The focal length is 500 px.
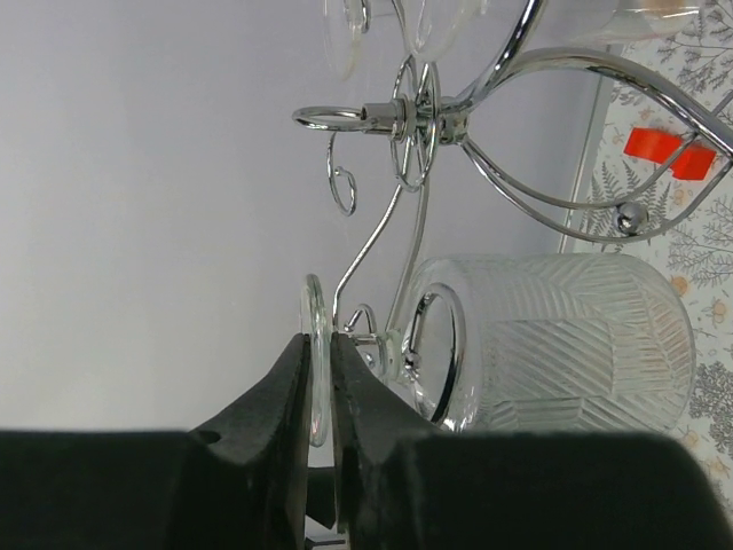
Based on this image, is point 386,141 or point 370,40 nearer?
point 370,40

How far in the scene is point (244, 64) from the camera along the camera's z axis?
1.814 ft

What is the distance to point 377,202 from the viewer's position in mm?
647

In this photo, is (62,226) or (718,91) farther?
(62,226)

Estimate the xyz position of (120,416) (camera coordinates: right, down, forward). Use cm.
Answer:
(-35.3, 20.4, 68.0)

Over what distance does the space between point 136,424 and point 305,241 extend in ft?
1.202

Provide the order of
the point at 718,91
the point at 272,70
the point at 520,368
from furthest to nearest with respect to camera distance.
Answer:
the point at 272,70 → the point at 718,91 → the point at 520,368

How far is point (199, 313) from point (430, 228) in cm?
33.0

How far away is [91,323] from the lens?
621 millimetres

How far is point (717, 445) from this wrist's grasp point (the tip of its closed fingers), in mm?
433

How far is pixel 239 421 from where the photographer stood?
7.9 centimetres

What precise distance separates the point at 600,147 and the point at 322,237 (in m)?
0.340

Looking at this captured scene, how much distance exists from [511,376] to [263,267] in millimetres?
536

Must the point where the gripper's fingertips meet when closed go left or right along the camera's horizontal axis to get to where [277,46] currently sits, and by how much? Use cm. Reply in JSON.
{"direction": "left", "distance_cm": 8.7}

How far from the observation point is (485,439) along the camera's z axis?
34 mm

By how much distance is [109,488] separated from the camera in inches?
1.17

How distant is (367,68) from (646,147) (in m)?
0.305

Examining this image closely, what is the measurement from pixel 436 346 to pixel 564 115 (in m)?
0.584

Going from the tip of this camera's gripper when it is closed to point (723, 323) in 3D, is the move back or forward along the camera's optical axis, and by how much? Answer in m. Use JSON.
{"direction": "forward", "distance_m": 0.281}

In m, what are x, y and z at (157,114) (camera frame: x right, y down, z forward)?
(-0.240, -0.185, 0.550)

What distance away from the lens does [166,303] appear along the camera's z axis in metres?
0.633

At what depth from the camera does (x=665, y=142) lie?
47.3 centimetres

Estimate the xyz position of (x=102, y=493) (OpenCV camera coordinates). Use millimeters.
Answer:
(-17, 14, 30)

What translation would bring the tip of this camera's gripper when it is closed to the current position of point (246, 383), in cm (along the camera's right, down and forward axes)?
(-16.0, 13.7, 55.4)

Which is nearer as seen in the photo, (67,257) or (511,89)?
(67,257)

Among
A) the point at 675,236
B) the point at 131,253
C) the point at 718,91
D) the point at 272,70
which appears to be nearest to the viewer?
the point at 718,91

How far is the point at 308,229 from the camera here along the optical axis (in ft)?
2.103
